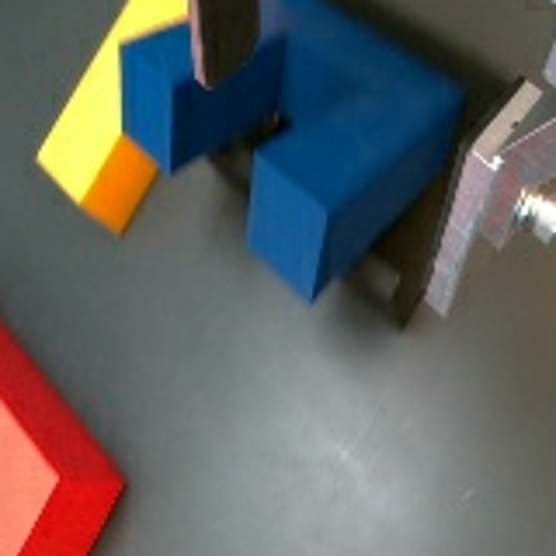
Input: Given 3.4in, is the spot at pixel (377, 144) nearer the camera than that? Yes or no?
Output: No
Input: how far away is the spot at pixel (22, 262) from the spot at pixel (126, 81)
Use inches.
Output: About 5.8in
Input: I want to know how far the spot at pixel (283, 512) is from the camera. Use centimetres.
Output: About 24.3cm
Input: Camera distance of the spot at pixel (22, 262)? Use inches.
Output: About 12.4in
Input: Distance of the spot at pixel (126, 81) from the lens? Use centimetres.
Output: About 20.8cm
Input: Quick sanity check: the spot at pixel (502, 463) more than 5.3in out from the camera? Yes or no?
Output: Yes
